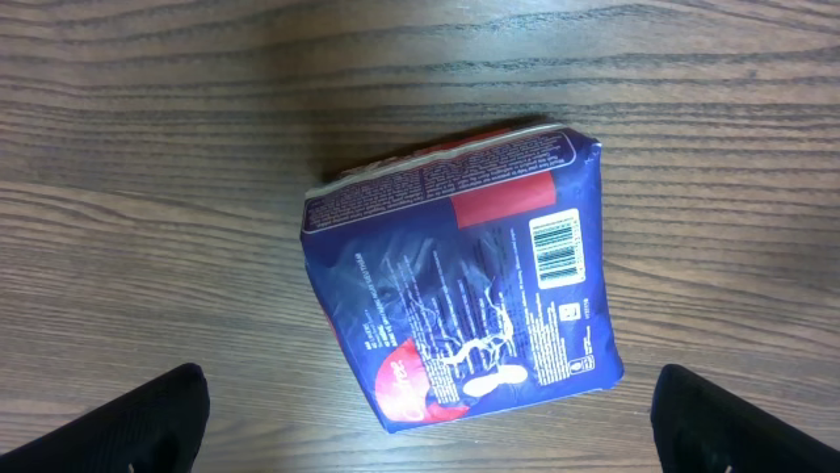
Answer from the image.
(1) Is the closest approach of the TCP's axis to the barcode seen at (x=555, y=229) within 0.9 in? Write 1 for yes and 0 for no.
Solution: 0
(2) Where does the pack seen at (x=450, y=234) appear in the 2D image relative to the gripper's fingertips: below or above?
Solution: In the 2D image, the pack seen at (x=450, y=234) is above the gripper's fingertips.
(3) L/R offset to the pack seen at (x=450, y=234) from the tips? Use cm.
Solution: For the fingers to line up with the pack seen at (x=450, y=234), the hand should shift 1.2 cm to the right.
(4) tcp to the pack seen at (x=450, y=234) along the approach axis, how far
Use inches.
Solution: To be level with the pack seen at (x=450, y=234), the gripper must still advance 2.9 in.
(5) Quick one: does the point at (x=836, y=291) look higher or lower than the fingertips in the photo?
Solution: In the photo, the point at (x=836, y=291) appears higher than the fingertips.
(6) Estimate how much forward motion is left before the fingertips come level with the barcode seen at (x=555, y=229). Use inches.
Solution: For the fingertips to be even with the barcode seen at (x=555, y=229), the arm must advance 2.9 in.
